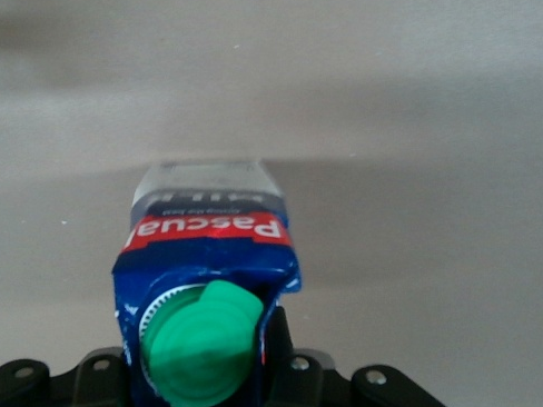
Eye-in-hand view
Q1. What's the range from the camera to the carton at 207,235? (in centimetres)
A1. 12.8cm

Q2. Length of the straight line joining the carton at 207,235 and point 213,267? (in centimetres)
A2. 1.5cm

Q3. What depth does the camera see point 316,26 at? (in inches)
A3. 11.0in

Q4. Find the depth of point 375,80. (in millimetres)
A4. 291mm

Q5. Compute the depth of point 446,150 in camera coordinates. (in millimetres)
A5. 308mm

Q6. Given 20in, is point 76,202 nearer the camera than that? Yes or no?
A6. yes

